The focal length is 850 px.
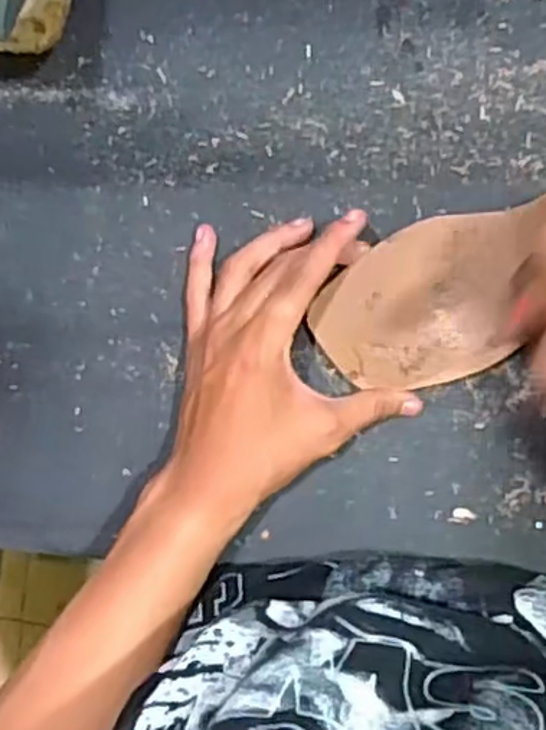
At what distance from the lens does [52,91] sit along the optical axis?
532 mm

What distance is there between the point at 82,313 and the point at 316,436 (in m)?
0.161

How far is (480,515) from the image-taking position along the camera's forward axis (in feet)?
1.562

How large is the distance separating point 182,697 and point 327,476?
6.92 inches

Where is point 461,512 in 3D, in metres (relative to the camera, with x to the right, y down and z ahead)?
(0.105, 0.082, 0.476)

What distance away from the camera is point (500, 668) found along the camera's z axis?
34.7cm

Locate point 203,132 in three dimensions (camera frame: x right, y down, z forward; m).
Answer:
(-0.043, -0.143, 0.514)

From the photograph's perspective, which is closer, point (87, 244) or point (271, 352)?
point (271, 352)

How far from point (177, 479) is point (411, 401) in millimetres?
135

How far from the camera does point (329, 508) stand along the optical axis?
0.482m

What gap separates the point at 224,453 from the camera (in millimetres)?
435

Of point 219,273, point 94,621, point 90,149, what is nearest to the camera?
point 94,621

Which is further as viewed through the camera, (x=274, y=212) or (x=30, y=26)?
(x=274, y=212)

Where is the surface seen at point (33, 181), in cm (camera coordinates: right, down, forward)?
(-14.6, -11.2, 51.0)

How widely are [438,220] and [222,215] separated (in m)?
0.123

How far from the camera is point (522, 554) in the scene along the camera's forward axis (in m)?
0.475

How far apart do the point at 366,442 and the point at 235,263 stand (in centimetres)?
12.5

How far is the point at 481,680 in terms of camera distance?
0.339 meters

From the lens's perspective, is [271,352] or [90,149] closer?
[271,352]

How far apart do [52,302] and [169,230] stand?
8.2 centimetres

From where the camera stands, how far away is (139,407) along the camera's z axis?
19.67 inches

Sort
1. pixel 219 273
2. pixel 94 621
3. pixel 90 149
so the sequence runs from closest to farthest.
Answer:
1. pixel 94 621
2. pixel 219 273
3. pixel 90 149

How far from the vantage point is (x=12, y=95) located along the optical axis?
1.754ft
